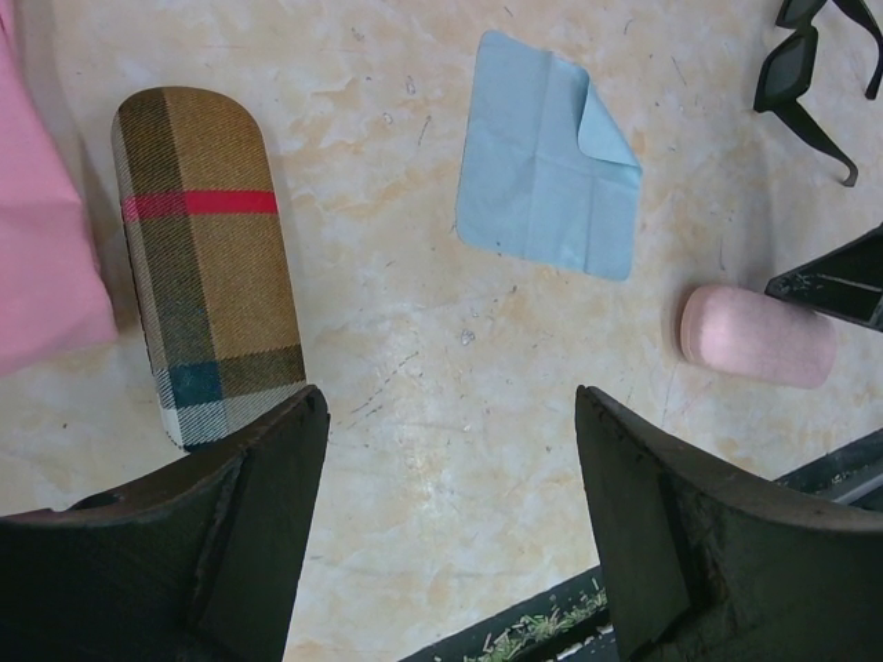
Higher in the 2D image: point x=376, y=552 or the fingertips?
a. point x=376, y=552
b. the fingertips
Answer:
b
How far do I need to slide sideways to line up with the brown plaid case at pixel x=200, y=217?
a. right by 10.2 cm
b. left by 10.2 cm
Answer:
b
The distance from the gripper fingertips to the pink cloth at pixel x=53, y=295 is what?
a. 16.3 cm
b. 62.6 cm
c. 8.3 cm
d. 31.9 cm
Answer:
a
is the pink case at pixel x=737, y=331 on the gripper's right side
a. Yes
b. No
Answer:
a
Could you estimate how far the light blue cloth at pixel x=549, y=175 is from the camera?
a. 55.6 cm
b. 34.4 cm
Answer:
b
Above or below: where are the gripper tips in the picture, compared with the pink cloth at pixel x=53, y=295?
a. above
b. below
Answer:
b
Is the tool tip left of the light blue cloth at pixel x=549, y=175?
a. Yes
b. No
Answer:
a
